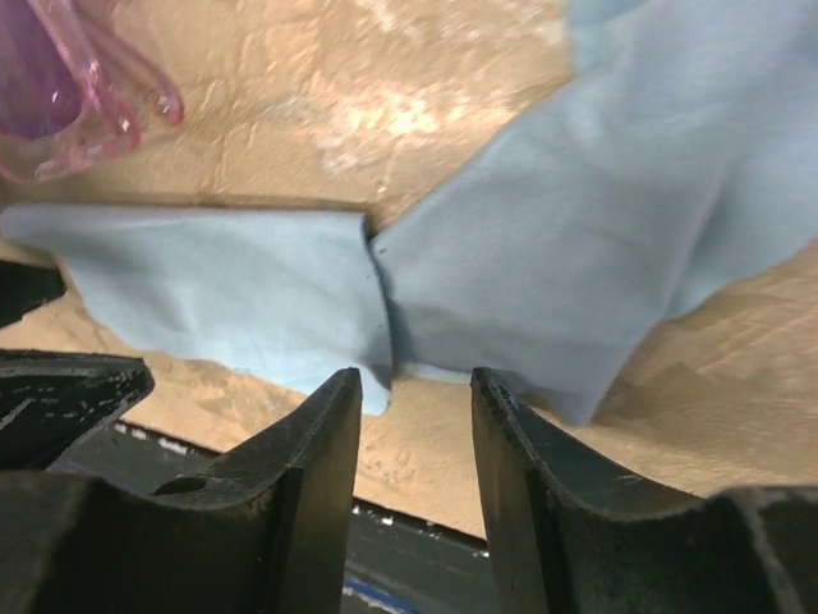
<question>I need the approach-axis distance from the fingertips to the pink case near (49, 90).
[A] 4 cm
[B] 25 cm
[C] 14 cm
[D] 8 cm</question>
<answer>[A]</answer>
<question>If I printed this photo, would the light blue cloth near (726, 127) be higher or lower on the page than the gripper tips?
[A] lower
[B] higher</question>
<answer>[B]</answer>
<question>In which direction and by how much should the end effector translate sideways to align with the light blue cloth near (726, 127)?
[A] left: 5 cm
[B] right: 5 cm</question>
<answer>[B]</answer>
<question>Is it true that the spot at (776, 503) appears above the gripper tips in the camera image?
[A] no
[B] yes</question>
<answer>[A]</answer>
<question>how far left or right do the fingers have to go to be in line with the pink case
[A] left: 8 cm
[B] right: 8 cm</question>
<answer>[A]</answer>
